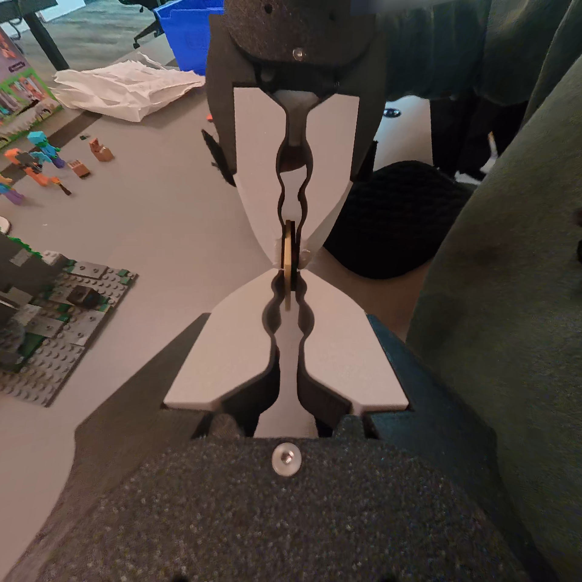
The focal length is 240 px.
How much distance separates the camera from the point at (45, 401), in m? 0.188 m.
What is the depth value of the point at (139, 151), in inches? 14.9 in.
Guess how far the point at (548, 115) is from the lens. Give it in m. 0.132 m.
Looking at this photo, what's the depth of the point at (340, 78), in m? 0.125 m.
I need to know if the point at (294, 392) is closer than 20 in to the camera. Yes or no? Yes.
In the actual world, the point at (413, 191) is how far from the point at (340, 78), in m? 0.191 m.
